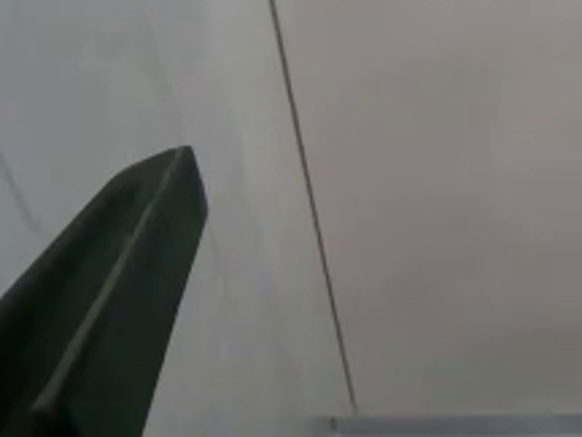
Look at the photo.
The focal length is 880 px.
Query: Checking: how far is the spot at pixel (559, 289) from my camera right now? A rough figure will do.
Result: About 592 mm.
Query: Distance between the spot at pixel (421, 176) and the spot at pixel (198, 424) please
A rough figure will do.
Result: About 198 mm.
Query: The spot at pixel (198, 424): less than 300 mm from camera?
Result: No.
Query: Where along the depth axis is the spot at pixel (421, 176), counting from the camera? A rough figure will do.
Result: About 532 mm.
